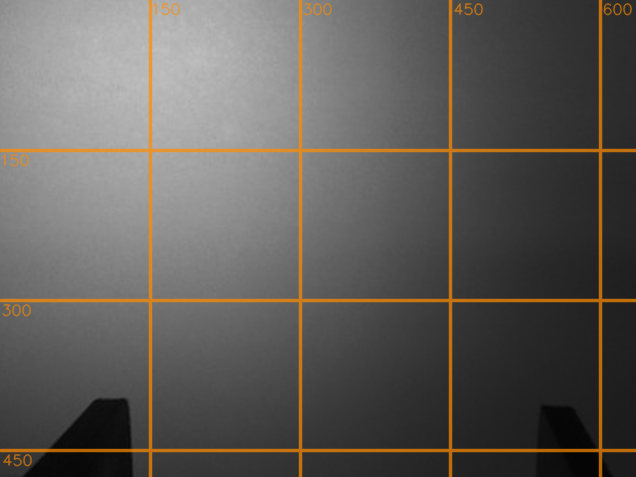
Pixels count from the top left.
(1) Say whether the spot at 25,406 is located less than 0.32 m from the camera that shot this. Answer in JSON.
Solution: {"answer": false}
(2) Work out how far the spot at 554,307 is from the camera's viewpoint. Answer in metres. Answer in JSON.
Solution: {"answer_m": 0.640}
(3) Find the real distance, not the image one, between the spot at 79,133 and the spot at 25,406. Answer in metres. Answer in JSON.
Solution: {"answer_m": 0.277}
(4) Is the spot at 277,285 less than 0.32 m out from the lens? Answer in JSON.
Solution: {"answer": false}
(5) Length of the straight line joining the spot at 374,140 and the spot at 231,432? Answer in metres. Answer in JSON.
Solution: {"answer_m": 0.318}
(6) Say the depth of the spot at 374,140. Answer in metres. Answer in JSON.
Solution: {"answer_m": 0.624}
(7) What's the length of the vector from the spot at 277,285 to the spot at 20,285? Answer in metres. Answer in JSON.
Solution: {"answer_m": 0.247}
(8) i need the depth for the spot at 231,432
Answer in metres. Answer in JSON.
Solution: {"answer_m": 0.701}
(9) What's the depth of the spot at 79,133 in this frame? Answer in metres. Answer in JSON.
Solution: {"answer_m": 0.652}
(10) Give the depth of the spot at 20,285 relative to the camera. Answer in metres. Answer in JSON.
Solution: {"answer_m": 0.691}
